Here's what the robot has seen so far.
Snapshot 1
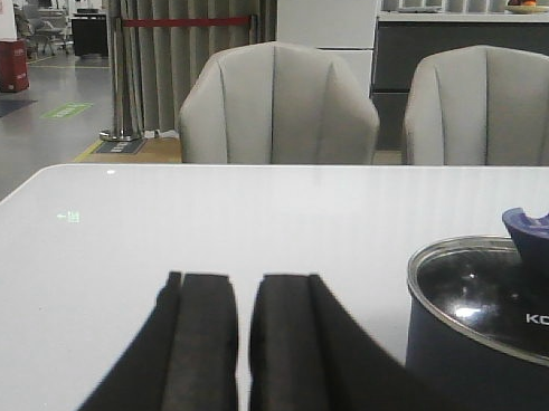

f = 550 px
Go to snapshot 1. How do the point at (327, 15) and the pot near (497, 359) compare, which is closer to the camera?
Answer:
pot near (497, 359)
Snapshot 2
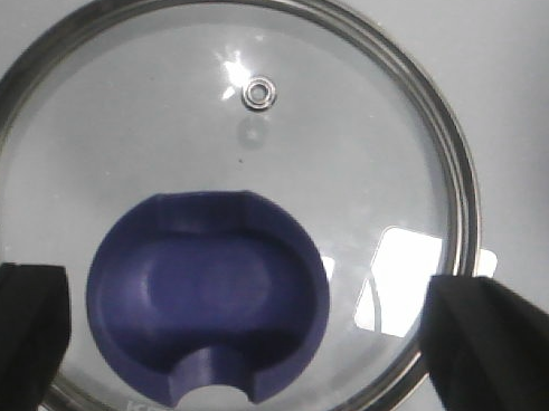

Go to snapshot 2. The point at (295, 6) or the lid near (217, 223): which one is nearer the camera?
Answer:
lid near (217, 223)
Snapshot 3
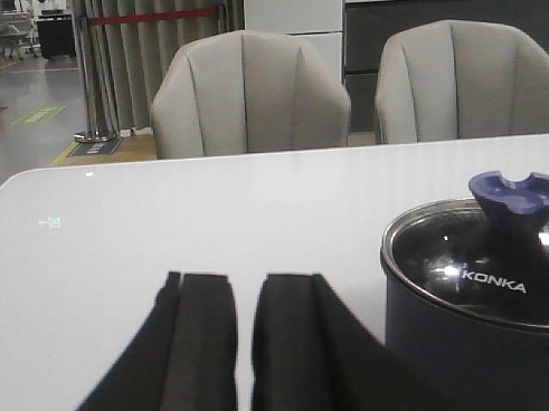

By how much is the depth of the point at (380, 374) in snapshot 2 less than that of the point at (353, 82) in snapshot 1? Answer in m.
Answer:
1.15
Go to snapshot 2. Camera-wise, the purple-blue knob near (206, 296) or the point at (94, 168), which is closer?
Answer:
purple-blue knob near (206, 296)
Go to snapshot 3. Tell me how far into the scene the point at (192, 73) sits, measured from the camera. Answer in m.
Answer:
1.34
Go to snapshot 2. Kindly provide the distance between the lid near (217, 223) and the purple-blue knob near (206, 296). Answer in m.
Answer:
0.02
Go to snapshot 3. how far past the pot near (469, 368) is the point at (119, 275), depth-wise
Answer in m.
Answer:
0.23
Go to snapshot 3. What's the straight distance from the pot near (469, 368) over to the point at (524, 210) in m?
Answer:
0.10
